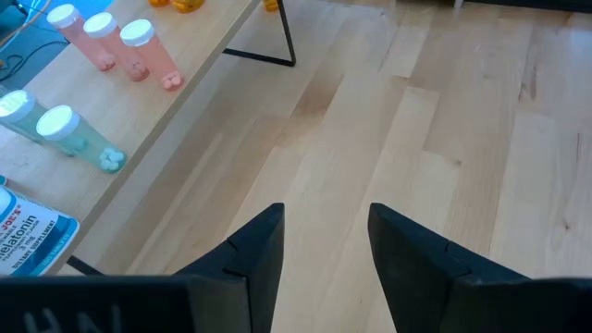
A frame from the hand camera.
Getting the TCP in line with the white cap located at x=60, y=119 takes 18 cm left and 2 cm up.
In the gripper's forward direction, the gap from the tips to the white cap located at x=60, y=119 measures 11 cm.
